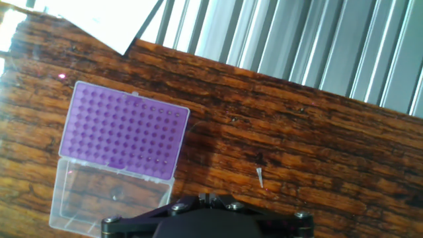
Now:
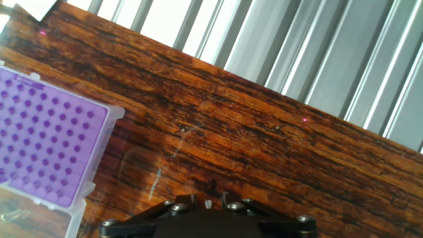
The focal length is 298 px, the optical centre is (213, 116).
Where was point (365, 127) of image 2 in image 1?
[365, 100]
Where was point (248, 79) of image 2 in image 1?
[276, 76]
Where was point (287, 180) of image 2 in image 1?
[314, 147]
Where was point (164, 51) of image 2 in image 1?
[213, 65]
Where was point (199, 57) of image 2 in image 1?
[239, 66]
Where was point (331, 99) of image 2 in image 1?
[338, 83]
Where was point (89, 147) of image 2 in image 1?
[179, 137]
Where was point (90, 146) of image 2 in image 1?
[179, 136]
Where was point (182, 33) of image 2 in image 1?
[224, 50]
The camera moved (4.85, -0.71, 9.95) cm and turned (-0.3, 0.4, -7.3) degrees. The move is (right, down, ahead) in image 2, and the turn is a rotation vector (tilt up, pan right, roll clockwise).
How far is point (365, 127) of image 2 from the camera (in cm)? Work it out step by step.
Same point in image 1: (365, 100)
Lens distortion: small
Corrected for the turn = (365, 100) rotated by (0.3, -0.4, 7.3) degrees = (363, 118)
Disparity in y = 118 - 127 = -9 px, too small to triangulate
Depth by eye ≈ 27.0 cm
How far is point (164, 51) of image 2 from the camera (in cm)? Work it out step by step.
Same point in image 1: (213, 65)
Lens distortion: small
Corrected for the turn = (213, 65) rotated by (0.3, -0.4, 7.3) degrees = (218, 64)
Disparity in x = 218 - 164 = 54 px
Pixels from centre = 218 - 213 = 5 px
Depth = (focal length × move right - pixels from centre × move ahead) / disparity = (298 × 4.85 - 5 × 9.95) / 54 = (1445.3 - 49.75) / 54 = 1395.55 / 54 = 25.8 cm
